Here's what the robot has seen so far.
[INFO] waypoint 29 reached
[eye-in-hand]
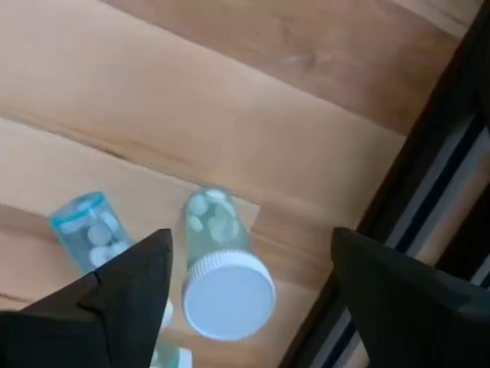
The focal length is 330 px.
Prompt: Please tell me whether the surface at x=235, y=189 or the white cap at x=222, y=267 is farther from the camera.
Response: The farther one is the surface at x=235, y=189.

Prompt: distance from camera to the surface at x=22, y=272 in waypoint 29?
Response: It's roughly 14.5 centimetres from the lens.

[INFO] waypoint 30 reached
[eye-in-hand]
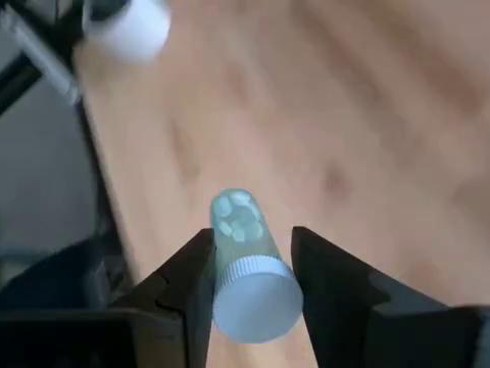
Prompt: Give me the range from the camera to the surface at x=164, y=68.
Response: That's 45.2 centimetres.

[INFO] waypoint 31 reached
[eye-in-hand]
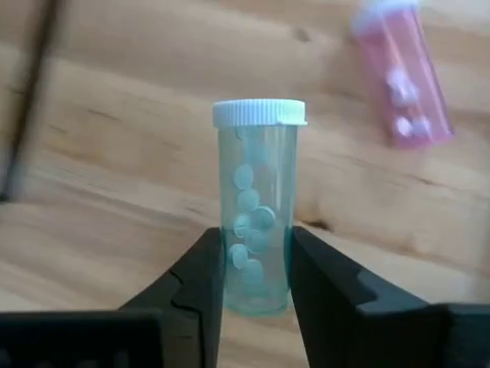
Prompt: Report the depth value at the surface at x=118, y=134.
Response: Somewhere near 16.0 centimetres.

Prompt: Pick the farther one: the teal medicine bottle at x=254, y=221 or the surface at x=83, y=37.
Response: The surface at x=83, y=37 lies farther out.

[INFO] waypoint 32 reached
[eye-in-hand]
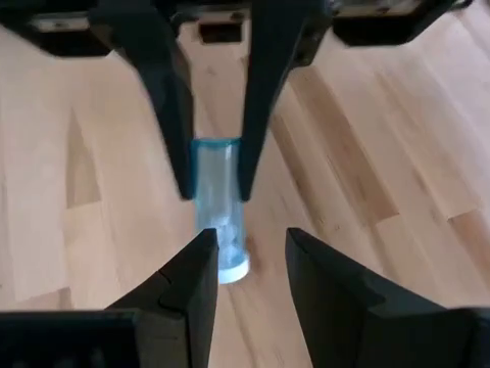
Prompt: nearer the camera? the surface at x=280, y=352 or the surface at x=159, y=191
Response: The surface at x=280, y=352, it seems.

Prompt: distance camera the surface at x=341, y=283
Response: The camera is 6.9 centimetres from the surface at x=341, y=283.

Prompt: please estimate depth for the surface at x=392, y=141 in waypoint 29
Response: Somewhere near 15.4 centimetres.

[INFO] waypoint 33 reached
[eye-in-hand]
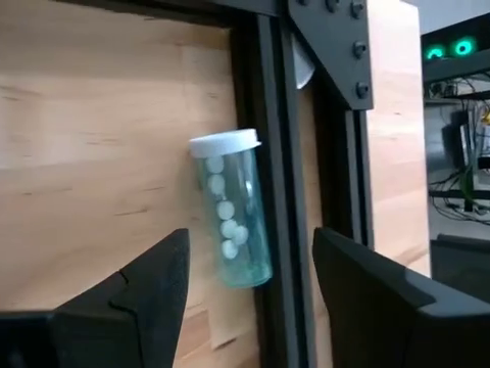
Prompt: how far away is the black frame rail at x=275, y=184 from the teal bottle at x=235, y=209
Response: approx 2.3 centimetres

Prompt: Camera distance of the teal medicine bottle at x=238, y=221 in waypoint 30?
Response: 11.8 centimetres.

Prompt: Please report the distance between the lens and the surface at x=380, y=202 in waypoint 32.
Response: Roughly 33.3 centimetres from the viewpoint.

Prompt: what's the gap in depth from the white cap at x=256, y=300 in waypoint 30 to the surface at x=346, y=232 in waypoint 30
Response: It's 21.9 centimetres deeper.

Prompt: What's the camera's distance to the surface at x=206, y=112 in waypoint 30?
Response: Estimated at 40.4 centimetres.

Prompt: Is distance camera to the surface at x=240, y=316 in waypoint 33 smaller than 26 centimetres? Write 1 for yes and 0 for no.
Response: 1

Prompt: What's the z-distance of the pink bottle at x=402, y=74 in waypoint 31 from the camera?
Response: I'd say 15.8 centimetres.

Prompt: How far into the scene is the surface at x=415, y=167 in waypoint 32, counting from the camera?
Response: Approximately 35.4 centimetres.

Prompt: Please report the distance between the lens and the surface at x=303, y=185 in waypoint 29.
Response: The depth is 15.4 centimetres.

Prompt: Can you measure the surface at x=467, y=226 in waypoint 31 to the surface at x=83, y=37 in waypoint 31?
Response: ~20.7 centimetres

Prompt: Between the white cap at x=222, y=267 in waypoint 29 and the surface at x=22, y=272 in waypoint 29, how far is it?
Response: About 10.7 centimetres apart.

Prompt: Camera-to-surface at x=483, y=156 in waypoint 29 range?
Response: I'd say 15.6 centimetres.

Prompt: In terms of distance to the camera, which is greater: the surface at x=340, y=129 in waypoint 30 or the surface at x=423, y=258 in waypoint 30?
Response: the surface at x=340, y=129 in waypoint 30

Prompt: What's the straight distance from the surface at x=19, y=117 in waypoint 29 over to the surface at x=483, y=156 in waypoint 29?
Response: Best guess: 19.7 centimetres.

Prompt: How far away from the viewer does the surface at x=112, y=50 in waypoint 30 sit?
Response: 46.2 centimetres.

